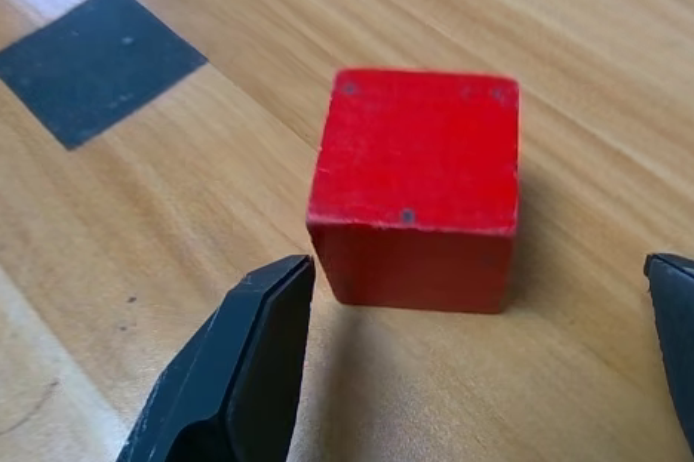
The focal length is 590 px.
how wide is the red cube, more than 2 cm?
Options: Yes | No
Yes
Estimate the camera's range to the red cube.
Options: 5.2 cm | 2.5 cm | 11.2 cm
11.2 cm
